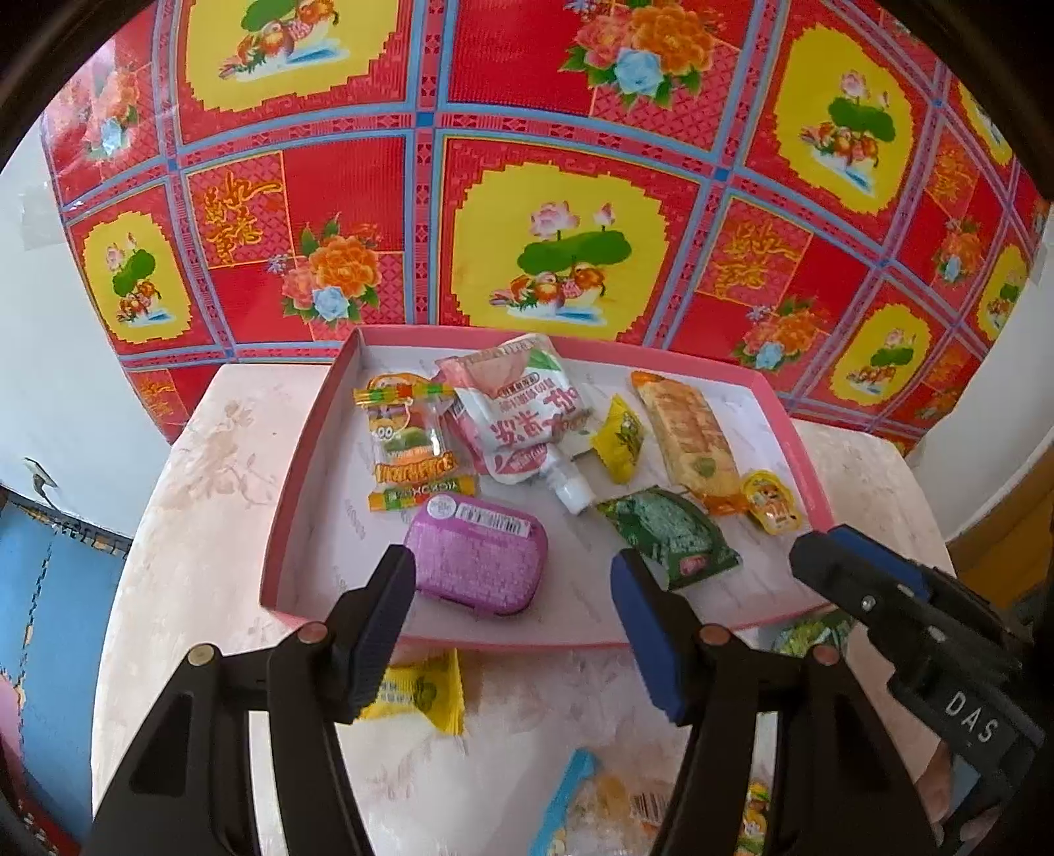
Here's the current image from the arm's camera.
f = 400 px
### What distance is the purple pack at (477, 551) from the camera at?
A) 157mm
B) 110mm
A

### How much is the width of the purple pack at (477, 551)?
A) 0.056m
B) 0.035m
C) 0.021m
A

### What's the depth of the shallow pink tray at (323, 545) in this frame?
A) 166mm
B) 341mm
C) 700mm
A

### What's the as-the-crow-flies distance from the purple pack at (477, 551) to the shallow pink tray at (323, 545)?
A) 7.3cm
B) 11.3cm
A

